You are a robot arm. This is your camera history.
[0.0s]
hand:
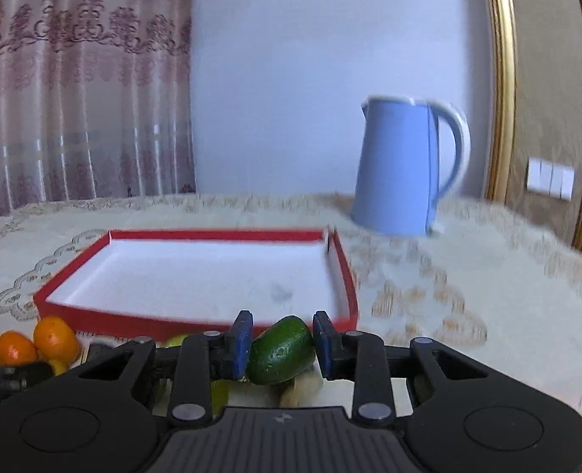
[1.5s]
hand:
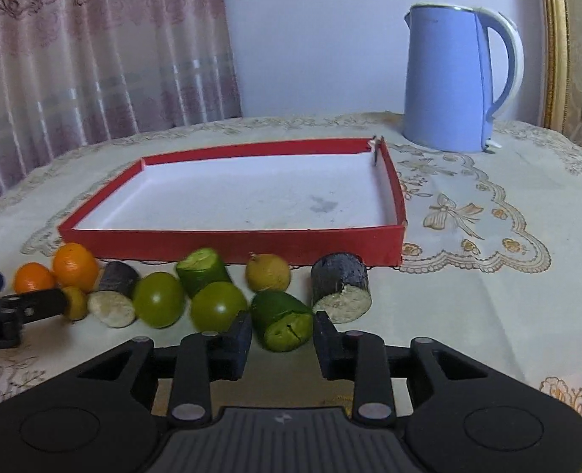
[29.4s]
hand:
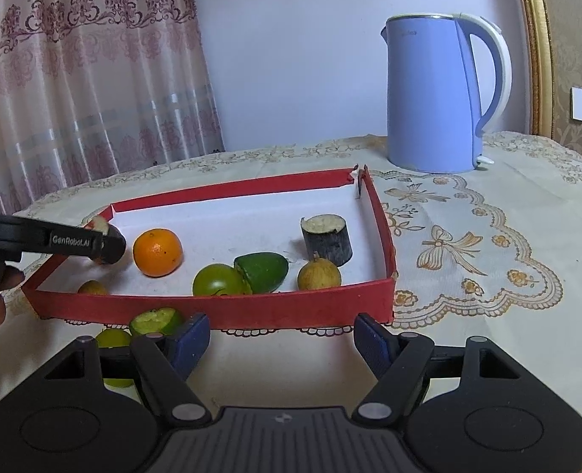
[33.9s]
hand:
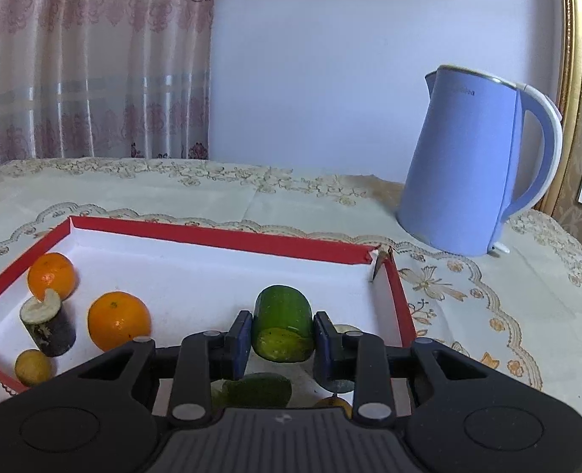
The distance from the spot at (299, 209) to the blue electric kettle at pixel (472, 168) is 229 mm.
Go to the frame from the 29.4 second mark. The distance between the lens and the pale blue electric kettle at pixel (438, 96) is 363 mm.
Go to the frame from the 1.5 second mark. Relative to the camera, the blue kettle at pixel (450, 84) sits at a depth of 377 mm.
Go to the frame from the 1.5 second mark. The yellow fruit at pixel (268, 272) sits 196 mm from the camera.
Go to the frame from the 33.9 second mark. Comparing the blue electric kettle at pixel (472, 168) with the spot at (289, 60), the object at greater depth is the spot at (289, 60).
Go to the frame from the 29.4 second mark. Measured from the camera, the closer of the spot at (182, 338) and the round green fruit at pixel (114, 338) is the spot at (182, 338).
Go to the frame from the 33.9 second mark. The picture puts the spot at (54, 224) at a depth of 318 mm.
